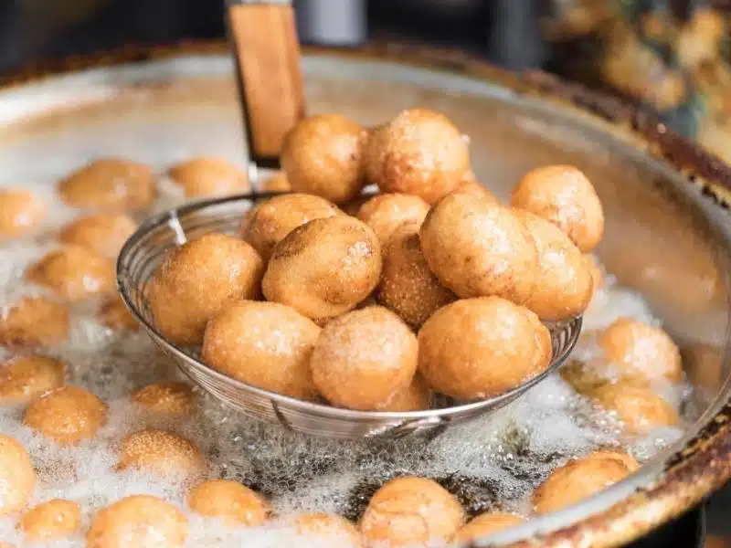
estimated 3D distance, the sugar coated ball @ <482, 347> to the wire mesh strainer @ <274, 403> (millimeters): 71
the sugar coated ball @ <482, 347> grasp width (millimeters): 44
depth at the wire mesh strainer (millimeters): 443
